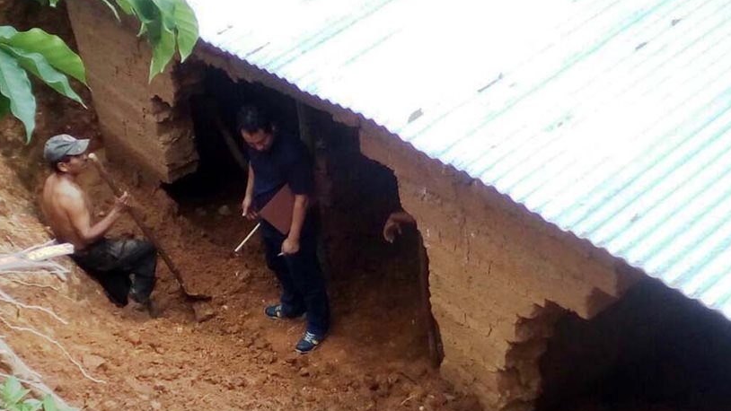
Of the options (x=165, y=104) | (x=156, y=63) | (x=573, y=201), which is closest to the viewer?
(x=156, y=63)

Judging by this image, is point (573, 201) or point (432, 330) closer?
point (573, 201)

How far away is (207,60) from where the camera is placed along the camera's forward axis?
6.14 metres

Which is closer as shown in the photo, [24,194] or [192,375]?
[192,375]

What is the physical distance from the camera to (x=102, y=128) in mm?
8034

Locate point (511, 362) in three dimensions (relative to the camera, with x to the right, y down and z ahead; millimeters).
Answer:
(837, 905, 5133)

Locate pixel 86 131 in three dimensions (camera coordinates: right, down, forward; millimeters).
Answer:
(-2524, -670, 8109)

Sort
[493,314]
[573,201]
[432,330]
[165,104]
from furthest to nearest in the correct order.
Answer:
[165,104] → [432,330] → [493,314] → [573,201]

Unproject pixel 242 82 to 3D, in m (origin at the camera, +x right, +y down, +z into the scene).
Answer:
(-1.09, -1.09, 7.97)

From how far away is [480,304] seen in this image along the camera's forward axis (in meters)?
5.02

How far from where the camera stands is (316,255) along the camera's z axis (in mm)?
6491

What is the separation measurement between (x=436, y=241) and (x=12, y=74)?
113 inches

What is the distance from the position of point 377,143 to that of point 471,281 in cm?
94

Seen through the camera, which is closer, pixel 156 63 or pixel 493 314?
pixel 156 63

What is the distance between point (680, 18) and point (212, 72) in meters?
4.32

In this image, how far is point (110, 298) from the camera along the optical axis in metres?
6.66

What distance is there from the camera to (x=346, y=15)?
5.61m

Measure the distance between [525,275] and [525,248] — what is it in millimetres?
163

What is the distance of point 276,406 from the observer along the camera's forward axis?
5386mm

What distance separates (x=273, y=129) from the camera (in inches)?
229

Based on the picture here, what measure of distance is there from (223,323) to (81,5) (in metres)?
2.83

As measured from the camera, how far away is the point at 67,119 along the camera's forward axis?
8.03m

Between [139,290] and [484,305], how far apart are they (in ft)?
9.53
